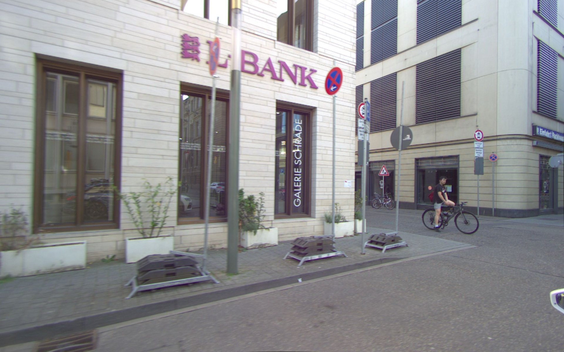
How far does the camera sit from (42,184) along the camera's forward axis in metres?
5.89

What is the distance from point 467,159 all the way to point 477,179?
49.5 inches

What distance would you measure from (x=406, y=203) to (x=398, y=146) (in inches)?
576

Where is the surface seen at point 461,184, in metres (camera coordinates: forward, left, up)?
(17.45, -10.72, -0.37)

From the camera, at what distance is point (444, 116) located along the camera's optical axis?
73.1 feet

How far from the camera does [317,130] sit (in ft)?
26.9

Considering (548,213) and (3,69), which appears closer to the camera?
(3,69)

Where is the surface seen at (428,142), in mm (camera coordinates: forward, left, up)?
(19439, -9670, 2300)

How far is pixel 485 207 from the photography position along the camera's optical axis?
52.4ft

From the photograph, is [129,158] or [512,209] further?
[512,209]

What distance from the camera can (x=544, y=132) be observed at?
17.0 metres

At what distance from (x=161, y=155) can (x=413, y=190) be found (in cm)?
1843

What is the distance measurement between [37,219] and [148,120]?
2.61m

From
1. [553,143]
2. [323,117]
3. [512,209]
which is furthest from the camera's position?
[553,143]

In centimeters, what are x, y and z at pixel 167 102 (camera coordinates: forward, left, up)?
(612, 248, 155)

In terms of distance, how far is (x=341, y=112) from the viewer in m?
8.74

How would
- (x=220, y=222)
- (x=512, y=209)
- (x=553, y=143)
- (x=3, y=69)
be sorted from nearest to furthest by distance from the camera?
(x=3, y=69) < (x=220, y=222) < (x=512, y=209) < (x=553, y=143)

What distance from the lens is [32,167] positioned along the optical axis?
511 centimetres

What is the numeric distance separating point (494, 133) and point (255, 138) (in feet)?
49.8

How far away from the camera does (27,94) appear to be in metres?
4.93

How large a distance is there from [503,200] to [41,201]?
19.4 meters

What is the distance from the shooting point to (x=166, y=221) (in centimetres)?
608

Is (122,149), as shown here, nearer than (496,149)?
Yes
